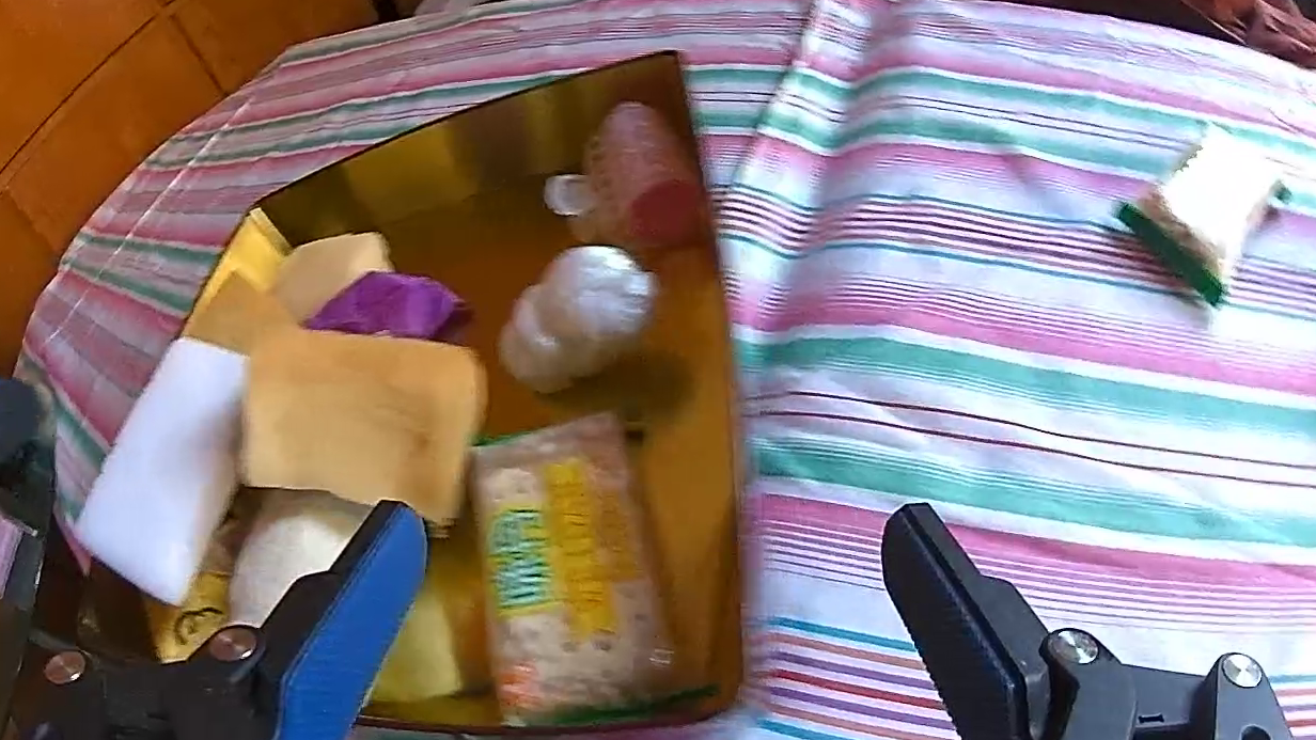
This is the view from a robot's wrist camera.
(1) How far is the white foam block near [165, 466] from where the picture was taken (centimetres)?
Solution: approximately 18.2 cm
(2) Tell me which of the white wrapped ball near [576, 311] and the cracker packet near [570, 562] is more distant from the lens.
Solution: the white wrapped ball
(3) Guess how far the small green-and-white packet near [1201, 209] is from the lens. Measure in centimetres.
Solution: approximately 19.6 cm
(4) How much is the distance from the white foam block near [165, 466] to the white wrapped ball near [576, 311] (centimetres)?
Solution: approximately 16.1 cm
